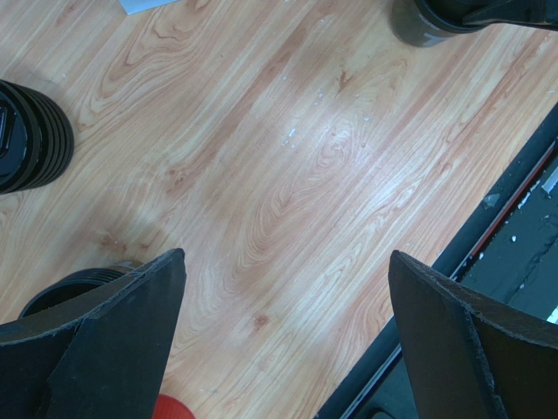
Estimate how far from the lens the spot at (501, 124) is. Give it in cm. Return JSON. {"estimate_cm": 41.1}
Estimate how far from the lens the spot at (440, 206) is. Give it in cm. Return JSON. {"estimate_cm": 41.1}
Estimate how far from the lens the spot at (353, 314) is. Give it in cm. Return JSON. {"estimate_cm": 40.9}
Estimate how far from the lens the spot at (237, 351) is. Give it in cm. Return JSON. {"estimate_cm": 39.8}
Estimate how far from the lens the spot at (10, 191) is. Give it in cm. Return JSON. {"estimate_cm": 29.7}
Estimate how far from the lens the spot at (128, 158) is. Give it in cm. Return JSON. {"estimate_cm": 37.0}
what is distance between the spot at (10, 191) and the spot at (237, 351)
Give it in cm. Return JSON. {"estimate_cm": 25.5}
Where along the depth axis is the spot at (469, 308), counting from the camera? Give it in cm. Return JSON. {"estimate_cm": 8.5}
